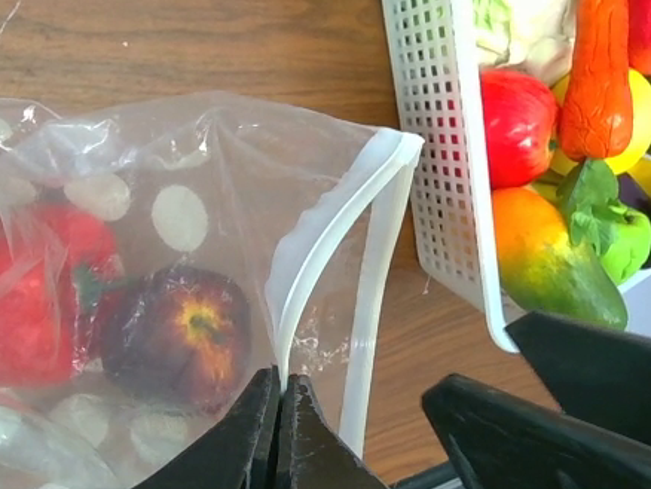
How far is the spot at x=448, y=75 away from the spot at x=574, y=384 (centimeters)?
That's roughly 21.6 cm.
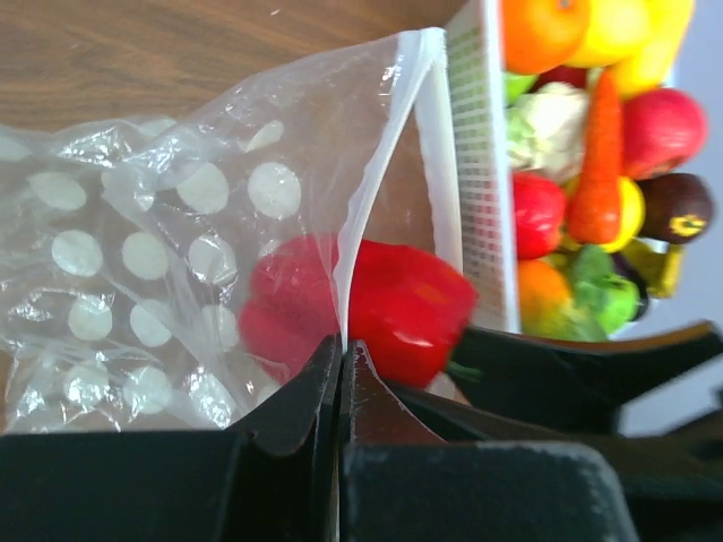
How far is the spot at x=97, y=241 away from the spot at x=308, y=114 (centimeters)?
That's roughly 14.5 cm.
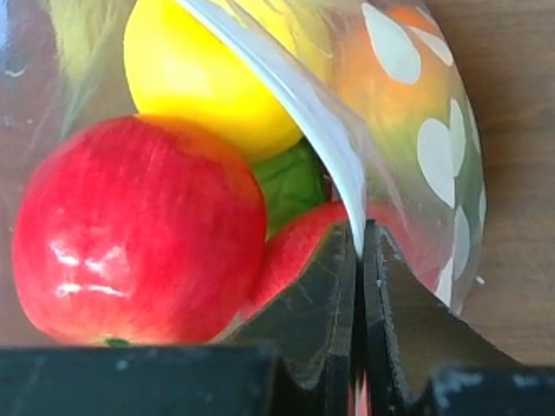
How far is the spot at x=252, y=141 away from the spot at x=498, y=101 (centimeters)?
That's roughly 15.9 cm.
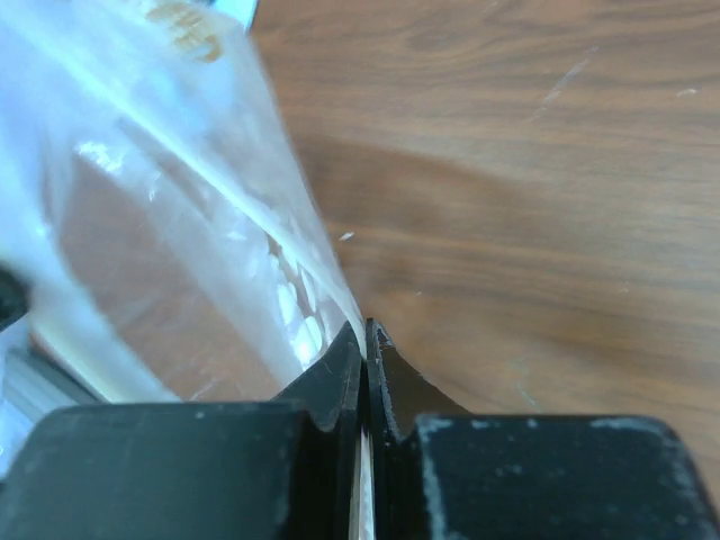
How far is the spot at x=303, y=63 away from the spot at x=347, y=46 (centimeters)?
That's roughly 3.9 cm.
